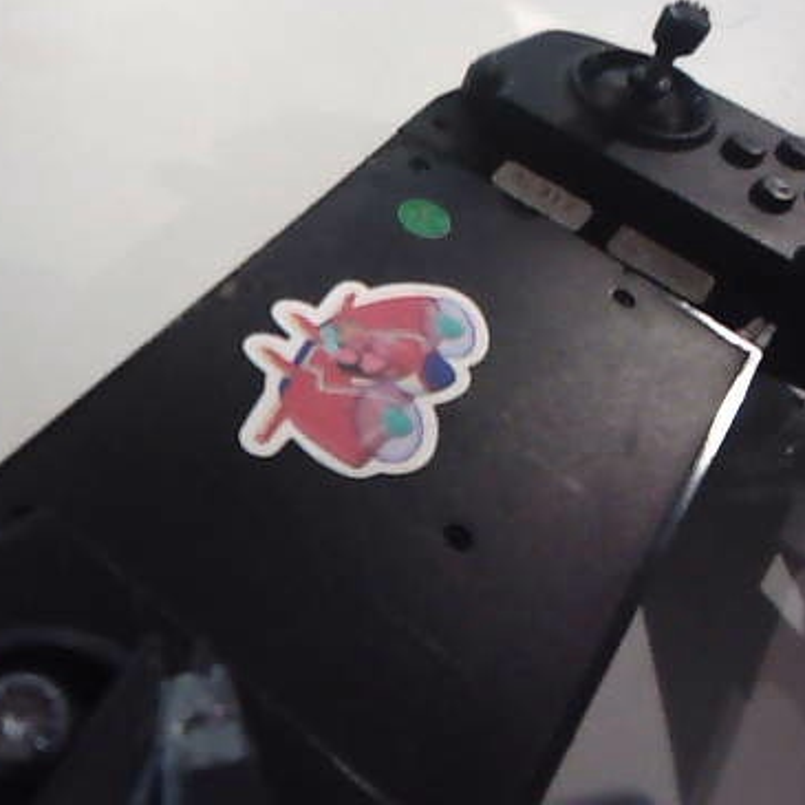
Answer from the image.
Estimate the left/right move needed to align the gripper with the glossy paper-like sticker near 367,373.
2.4 cm right
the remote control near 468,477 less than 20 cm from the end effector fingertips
yep
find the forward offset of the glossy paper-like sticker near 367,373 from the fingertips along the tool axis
6.8 cm
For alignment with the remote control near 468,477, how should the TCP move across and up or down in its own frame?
3.9 cm right / 2.1 cm down
